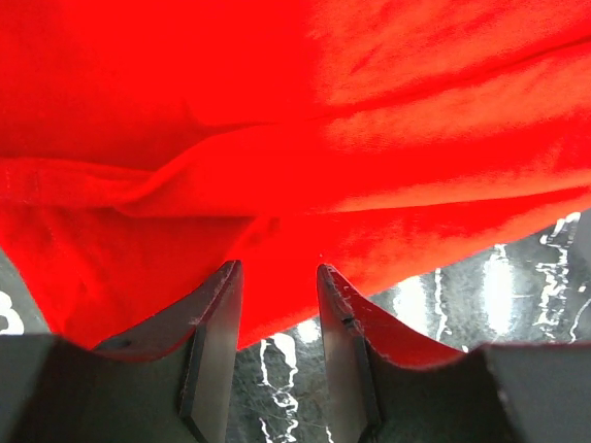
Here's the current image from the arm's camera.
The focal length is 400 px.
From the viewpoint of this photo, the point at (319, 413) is 0.237 m away.
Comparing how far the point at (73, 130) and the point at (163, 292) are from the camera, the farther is the point at (163, 292).
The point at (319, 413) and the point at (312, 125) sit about 0.171 m from each other.
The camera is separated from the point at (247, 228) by 0.162 m.
